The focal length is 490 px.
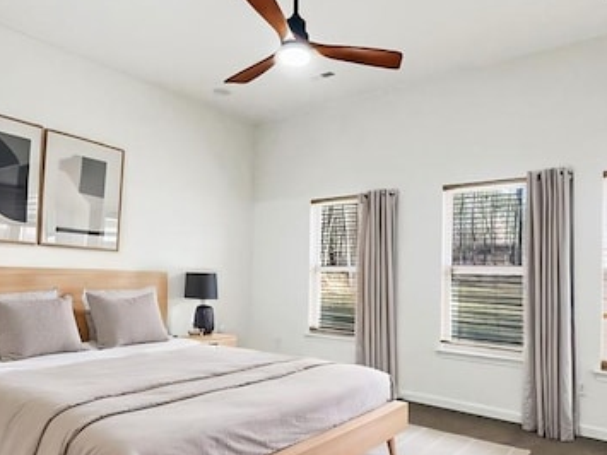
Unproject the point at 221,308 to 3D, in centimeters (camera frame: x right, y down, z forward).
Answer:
(-95, 96, 562)

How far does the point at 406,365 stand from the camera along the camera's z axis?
15.2 feet

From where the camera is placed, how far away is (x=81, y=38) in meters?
4.10

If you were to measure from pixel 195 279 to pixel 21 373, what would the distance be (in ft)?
7.70

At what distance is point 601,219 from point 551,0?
161cm

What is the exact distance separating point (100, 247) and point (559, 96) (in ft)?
13.5

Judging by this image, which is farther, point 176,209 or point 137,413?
point 176,209

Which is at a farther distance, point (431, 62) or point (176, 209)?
point (176, 209)

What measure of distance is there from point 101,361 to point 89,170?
199cm

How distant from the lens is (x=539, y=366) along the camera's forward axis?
3750 millimetres

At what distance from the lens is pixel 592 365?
11.9 ft

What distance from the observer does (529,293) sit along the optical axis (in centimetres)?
391

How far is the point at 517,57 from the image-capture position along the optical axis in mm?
4234

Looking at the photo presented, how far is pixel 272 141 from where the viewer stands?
596 cm

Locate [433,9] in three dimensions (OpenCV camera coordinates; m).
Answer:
(0.91, -1.50, 3.52)

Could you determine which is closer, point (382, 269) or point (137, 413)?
point (137, 413)

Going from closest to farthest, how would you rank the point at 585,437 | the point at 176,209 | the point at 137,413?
the point at 137,413 < the point at 585,437 < the point at 176,209

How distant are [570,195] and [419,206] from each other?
4.27 feet

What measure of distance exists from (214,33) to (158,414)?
297 centimetres

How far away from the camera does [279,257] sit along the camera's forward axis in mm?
5747

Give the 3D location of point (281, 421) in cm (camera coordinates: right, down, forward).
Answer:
(-11, 94, 229)

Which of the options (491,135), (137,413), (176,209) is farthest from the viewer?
(176,209)

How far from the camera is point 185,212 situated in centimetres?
525
